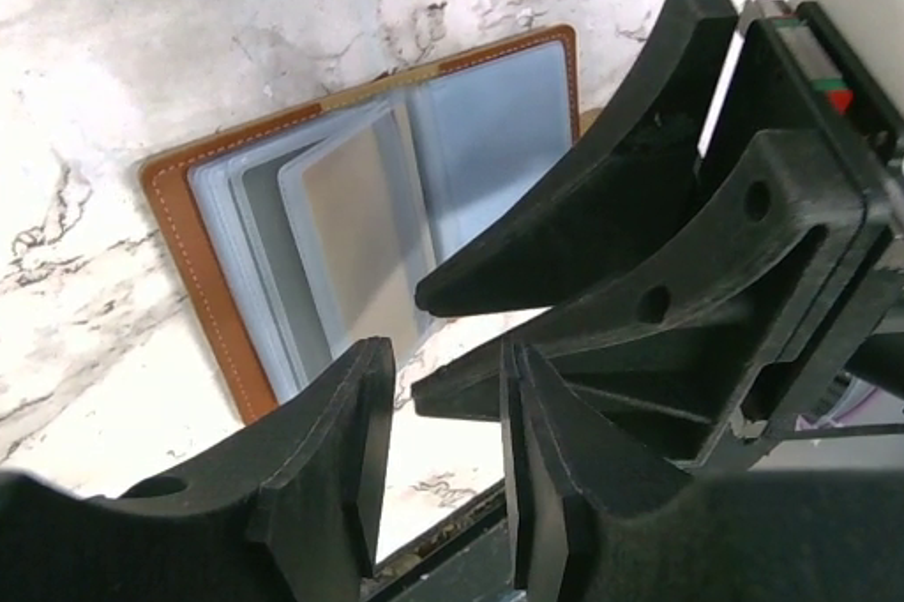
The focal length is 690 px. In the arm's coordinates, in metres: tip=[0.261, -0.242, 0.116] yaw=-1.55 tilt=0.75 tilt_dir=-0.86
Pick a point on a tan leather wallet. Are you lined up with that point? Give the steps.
Tan leather wallet: pixel (166, 188)
Spot straight below the gripper: (295, 240)
Error right in the picture ~ -0.032 m
Error up in the picture ~ 0.020 m
Picture right, in the arm's axes = (cos(yaw), sin(yaw)) = (cos(-1.55), sin(-1.55)) = (0.021, -1.000)
Picture up, in the arm's axes = (-sin(yaw), cos(yaw)) = (1.000, 0.021)
Move = error right * picture right + error up * picture up = -0.032 * (0.021, -1.000) + 0.020 * (1.000, 0.021) = (0.019, 0.032) m
Goal = tip + move = (0.261, -0.242) + (0.019, 0.032) = (0.280, -0.210) m
Length of the move = sqrt(0.019**2 + 0.032**2) = 0.037 m
Lined up (within 0.02 m)? 0.037 >= 0.02, so no
